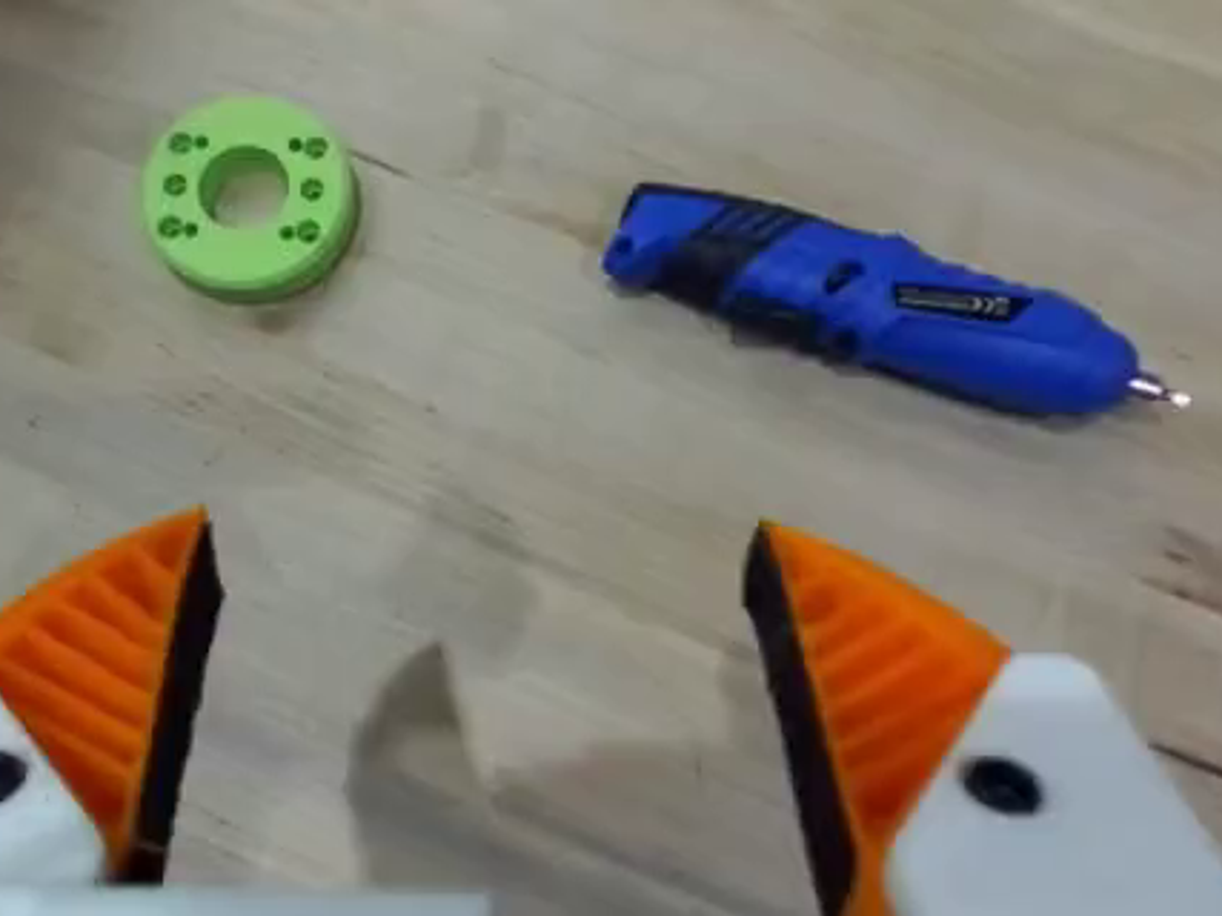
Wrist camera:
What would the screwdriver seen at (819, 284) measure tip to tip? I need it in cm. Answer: 22.3 cm
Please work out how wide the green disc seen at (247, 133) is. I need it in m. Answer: 0.088 m
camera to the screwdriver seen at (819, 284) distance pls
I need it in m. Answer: 0.399 m
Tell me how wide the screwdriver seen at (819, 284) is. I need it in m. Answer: 0.048 m
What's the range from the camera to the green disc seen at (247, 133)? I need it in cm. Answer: 44.1 cm
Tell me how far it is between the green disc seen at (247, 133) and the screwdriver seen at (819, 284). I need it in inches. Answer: 9.5 in
